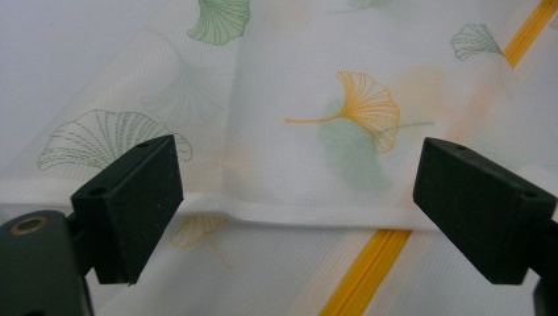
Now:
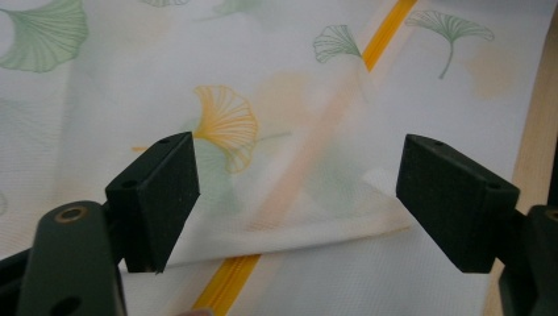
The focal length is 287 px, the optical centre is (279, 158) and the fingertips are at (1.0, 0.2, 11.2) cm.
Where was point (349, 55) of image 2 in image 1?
[491, 54]
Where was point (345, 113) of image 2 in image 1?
[489, 109]
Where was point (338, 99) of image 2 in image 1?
[481, 94]
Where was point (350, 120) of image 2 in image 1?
[495, 115]
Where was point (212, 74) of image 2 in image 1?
[352, 62]
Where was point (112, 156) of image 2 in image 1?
[269, 124]
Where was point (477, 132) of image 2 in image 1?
out of view
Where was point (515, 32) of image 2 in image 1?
out of view
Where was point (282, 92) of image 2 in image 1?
[422, 84]
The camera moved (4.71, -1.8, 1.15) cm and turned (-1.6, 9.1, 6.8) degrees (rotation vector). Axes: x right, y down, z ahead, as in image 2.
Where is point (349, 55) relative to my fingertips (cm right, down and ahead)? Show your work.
In image 1: (491, 54)
Lens distortion: small
With the camera's turn undone = (491, 54) rotated by (1.6, -9.1, -6.8) degrees = (417, 35)
Parallax in x = 417 - 349 = 68 px
Pixels from centre = 417 - 279 = 138 px
Depth = (focal length × move right - pixels from centre × move ahead) / parallax = (287 × 4.71 - 138 × 1.15) / 68 = (1351.77 - 158.7) / 68 = 1193.07 / 68 = 17.5 cm
Right of the camera = (x - centre x) × depth / focal length = (349 - 279) × 17.5 / 287 = 4.3 cm
Down from the camera = (y - centre y) × depth / focal length = (55 - 158) × 17.5 / 287 = -6.3 cm
Offset = (right, down, depth) - fingertips = (4.3, -6.3, 17.5) - (1.0, 0.2, 11.2) = (3.3, -6.5, 6.3) cm
Would closing now pinch that exact spot? no
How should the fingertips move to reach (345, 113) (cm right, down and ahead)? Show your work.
In image 1: (489, 109)
Lens distortion: small
With the camera's turn undone = (489, 109) rotated by (1.6, -9.1, -6.8) degrees = (420, 86)
Parallax in x = 420 - 345 = 75 px
Pixels from centre = 420 - 279 = 141 px
Depth = (focal length × move right - pixels from centre × move ahead) / parallax = (287 × 4.71 - 141 × 1.15) / 75 = (1351.77 - 162.15) / 75 = 1189.62 / 75 = 15.9 cm
Right of the camera = (x - centre x) × depth / focal length = (345 - 279) × 15.9 / 287 = 3.7 cm
Down from the camera = (y - centre y) × depth / focal length = (113 - 158) × 15.9 / 287 = -2.5 cm
Offset = (right, down, depth) - fingertips = (3.7, -2.5, 15.9) - (1.0, 0.2, 11.2) = (2.7, -2.7, 4.7) cm
Would closing now pinch that exact spot? no
